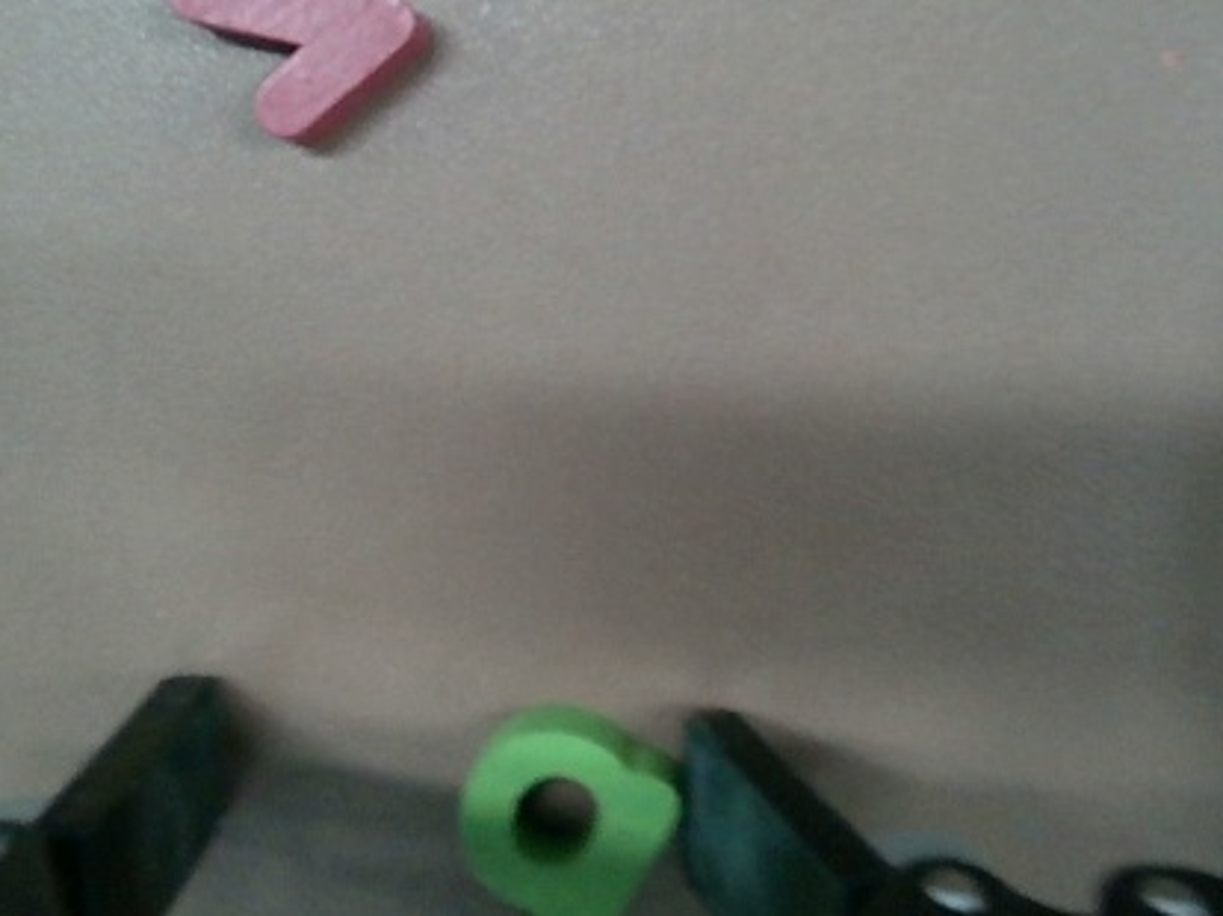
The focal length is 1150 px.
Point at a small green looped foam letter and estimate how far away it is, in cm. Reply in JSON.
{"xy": [571, 873], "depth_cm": 14.2}
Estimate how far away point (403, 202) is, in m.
0.14
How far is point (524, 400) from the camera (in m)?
0.14
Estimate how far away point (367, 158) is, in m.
0.14
